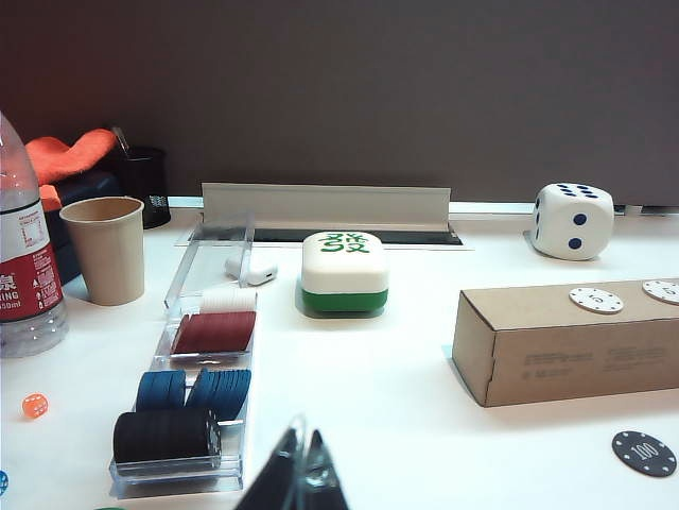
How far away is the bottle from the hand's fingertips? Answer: 396 mm.
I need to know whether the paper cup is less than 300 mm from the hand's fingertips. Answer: No.
